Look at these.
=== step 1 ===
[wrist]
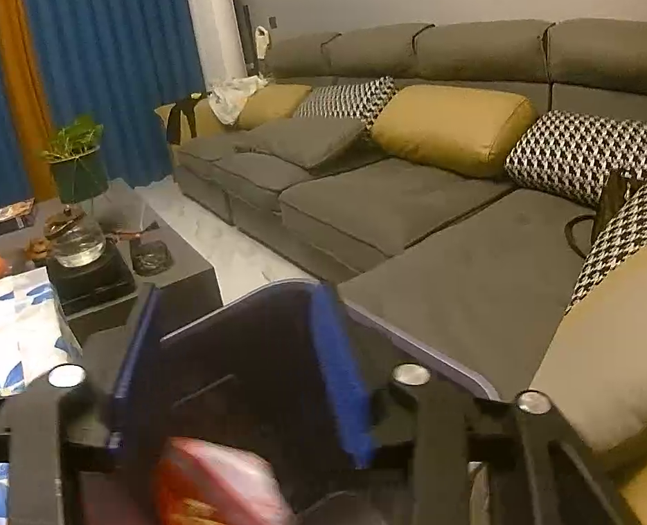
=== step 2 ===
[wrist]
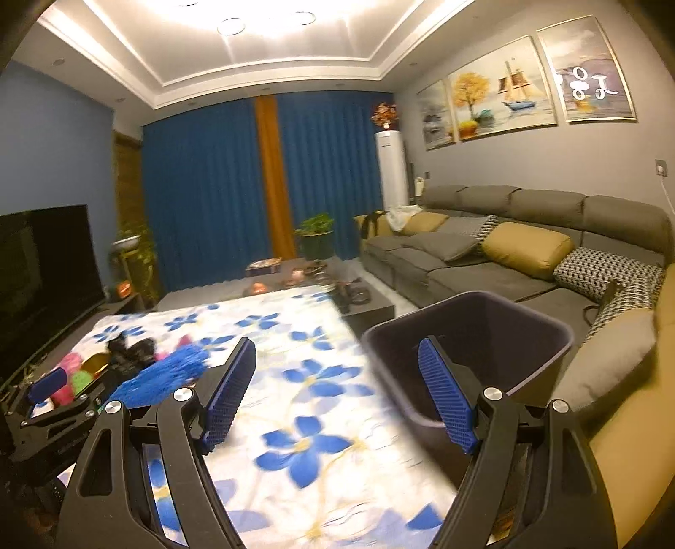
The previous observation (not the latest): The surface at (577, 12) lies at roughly 1.22 m from the camera.
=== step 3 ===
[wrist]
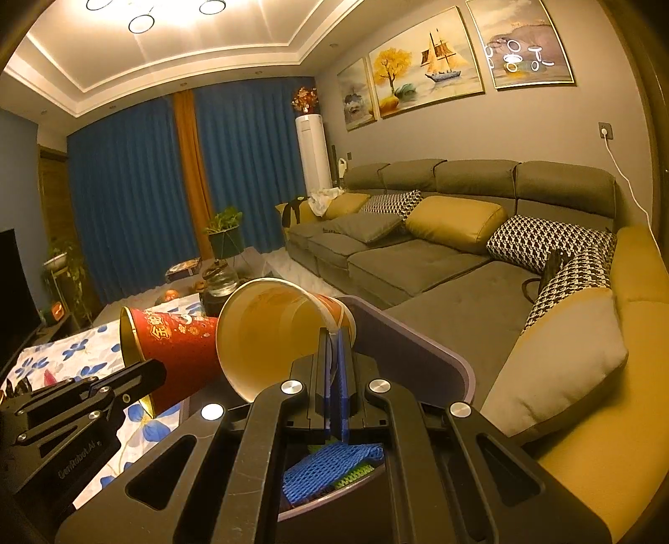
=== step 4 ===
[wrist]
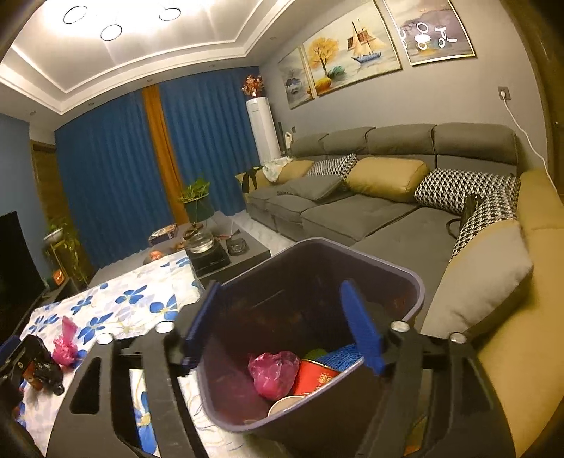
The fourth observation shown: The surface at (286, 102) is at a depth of 2.82 m.
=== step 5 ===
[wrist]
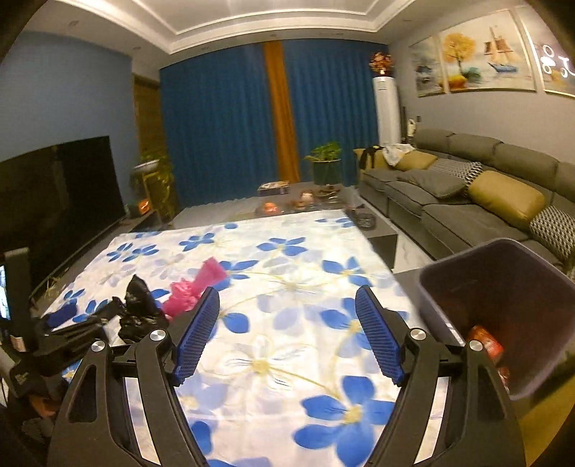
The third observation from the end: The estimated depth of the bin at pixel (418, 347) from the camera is 0.21 m.
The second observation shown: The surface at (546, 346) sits 0.26 m from the camera.
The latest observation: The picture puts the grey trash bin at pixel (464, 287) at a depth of 0.27 m.
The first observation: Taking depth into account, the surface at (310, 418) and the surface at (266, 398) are 0.05 m apart.
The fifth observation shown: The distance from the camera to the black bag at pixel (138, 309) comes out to 0.24 m.
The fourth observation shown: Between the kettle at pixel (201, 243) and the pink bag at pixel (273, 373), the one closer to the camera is the pink bag.
